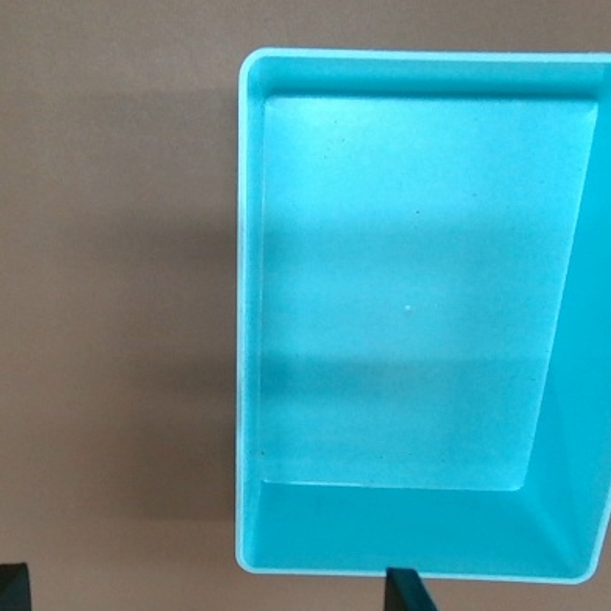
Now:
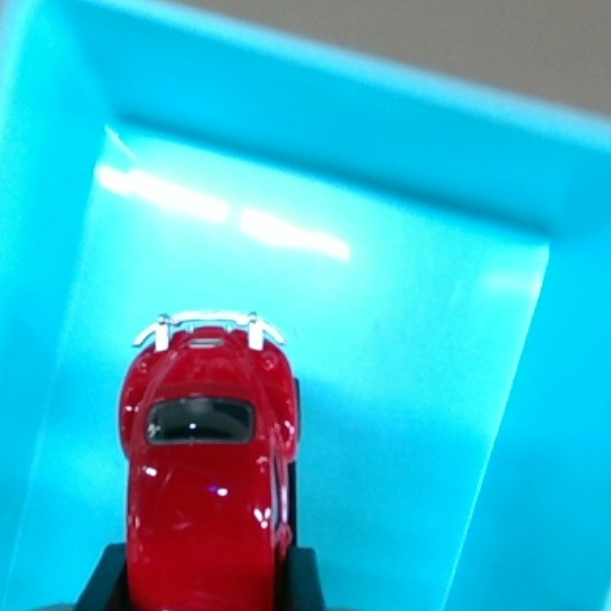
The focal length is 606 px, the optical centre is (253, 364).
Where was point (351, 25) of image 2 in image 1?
out of view
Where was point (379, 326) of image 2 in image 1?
[479, 188]
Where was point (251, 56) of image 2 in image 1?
[377, 62]
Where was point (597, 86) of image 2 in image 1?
out of view
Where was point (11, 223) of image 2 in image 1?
[250, 207]
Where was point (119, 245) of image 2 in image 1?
[287, 186]
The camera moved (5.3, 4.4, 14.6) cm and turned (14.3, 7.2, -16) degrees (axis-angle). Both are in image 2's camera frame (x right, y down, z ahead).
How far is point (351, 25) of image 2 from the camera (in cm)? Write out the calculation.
In image 1: out of view, so can't triangulate
Estimated depth ≈ 28.1 cm
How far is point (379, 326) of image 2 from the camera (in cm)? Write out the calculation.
In image 1: (479, 188)
Lens distortion: small
With the camera's turn undone = (479, 188) rotated by (-14.3, -7.2, 16) degrees = (408, 400)
Disparity in y = 400 - 326 = 74 px
Pixels from centre = 400 - 364 = 36 px
Depth = (focal length * move down - pixels from centre * move ahead) / disparity = (606 * 4.4 - 36 * 14.6) / 74 = (2666.4 - 525.6) / 74 = 2140.8 / 74 = 28.9 cm
